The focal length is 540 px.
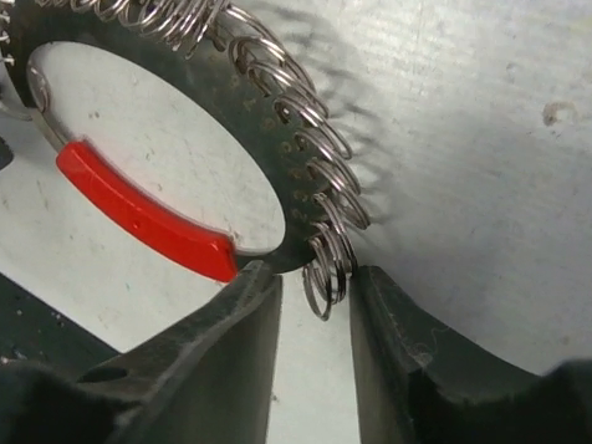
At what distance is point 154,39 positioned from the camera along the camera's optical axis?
14.7cm

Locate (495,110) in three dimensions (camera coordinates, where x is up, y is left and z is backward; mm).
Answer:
(23, -41, -109)

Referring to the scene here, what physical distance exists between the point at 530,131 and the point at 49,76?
0.16 meters

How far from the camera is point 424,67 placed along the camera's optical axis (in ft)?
0.37

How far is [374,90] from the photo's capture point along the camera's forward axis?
0.400 feet

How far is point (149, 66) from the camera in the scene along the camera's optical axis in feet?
0.51

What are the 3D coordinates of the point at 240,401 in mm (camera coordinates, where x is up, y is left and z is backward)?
(-29, 9, -89)

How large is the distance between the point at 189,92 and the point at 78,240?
0.383 feet

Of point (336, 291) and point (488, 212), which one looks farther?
point (336, 291)

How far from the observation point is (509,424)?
35 millimetres

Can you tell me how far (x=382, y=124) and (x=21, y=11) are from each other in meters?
0.13

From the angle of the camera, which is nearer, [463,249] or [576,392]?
[576,392]

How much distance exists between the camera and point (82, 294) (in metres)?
0.26

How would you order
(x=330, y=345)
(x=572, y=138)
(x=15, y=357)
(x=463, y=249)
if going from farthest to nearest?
(x=15, y=357), (x=330, y=345), (x=463, y=249), (x=572, y=138)

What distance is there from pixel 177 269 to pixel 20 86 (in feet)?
0.28

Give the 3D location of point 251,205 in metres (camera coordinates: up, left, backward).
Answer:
(0.005, 0.013, -0.164)

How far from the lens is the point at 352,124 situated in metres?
0.13

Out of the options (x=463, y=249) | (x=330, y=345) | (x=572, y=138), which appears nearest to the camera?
(x=572, y=138)

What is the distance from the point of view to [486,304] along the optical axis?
0.13 meters

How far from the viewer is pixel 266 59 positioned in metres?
0.13

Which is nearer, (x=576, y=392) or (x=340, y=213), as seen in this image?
(x=576, y=392)

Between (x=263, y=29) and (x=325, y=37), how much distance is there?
0.054 feet
